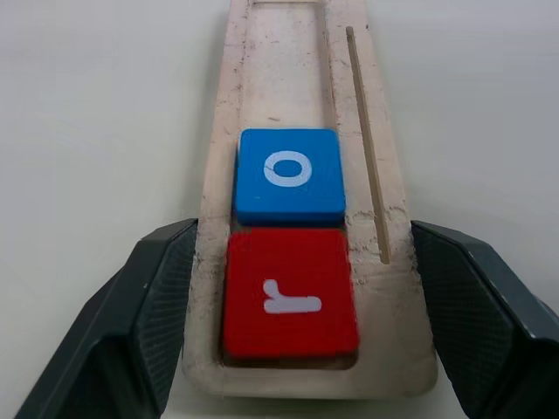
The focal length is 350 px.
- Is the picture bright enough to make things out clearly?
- Yes, the scene is evenly lit and the main objects are easy to see.
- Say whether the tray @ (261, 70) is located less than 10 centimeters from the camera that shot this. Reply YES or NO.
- NO
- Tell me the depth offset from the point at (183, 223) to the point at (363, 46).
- about 4.6 centimeters
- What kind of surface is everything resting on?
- A plain, whitish flat surface
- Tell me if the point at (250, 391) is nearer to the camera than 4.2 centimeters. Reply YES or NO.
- NO
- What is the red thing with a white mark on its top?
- A red block
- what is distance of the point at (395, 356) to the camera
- about 8.2 centimeters
